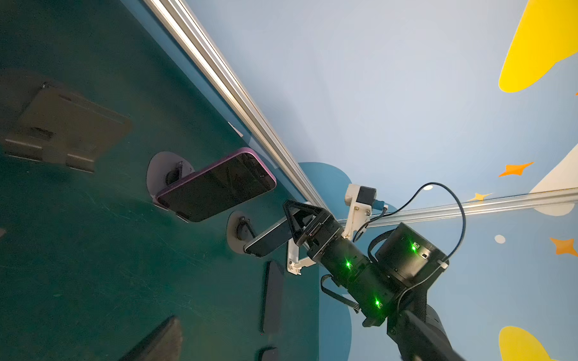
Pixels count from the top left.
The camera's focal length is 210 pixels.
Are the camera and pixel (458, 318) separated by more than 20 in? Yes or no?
Yes.
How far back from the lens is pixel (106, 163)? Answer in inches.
The camera is 9.9 in from pixel (106, 163).
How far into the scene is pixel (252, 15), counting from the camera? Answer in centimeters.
Pixel (252, 15) sits about 32.5 cm away.
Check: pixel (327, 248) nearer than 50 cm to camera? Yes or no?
Yes.
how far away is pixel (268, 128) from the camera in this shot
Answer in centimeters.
44.1 cm, roughly.
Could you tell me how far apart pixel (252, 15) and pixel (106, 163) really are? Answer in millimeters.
Roughly 265 mm in a straight line.
